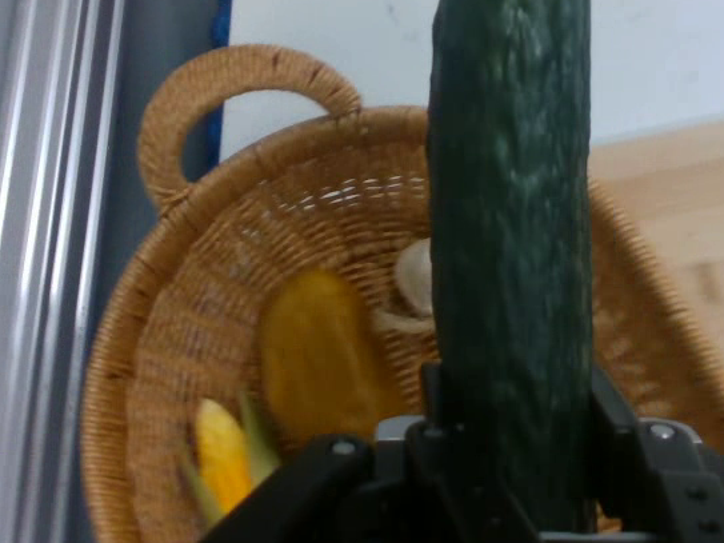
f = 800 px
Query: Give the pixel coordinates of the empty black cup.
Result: Not in this picture.
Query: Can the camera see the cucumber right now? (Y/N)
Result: Y.
